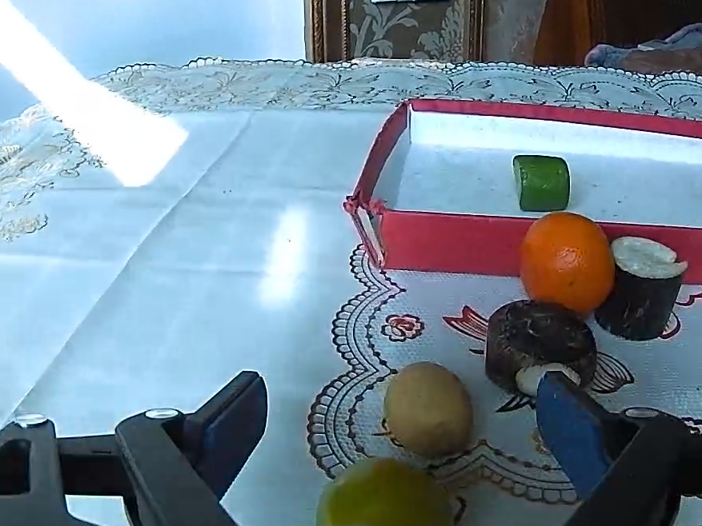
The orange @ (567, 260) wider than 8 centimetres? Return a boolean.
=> false
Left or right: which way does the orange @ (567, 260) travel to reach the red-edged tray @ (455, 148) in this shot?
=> left
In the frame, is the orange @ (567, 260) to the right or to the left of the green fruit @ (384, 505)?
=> right
